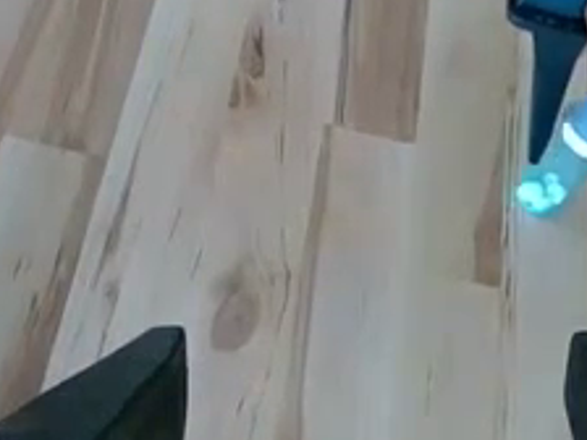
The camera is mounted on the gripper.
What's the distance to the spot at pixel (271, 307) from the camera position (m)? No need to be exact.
Maybe 0.34 m.
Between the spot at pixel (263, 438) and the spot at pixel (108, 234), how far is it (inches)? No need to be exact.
The distance is about 4 in.
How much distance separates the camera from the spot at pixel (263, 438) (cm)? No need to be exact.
The camera is 32 cm from the spot at pixel (263, 438).
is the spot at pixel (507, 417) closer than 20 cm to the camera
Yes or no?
No.
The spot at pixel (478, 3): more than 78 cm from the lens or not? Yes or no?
No.
